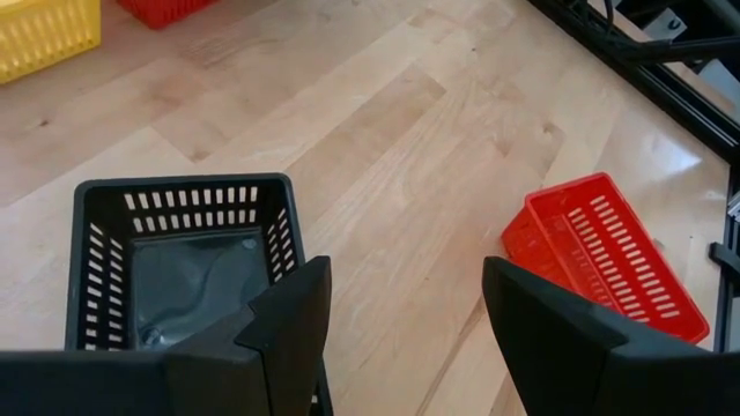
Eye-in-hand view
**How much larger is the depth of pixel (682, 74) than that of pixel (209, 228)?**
Approximately 13.3in.

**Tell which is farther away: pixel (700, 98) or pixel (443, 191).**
Pixel (700, 98) is farther.

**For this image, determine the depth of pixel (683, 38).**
Roughly 27.4in from the viewpoint.

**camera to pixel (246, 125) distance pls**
It's roughly 11.9in from the lens.

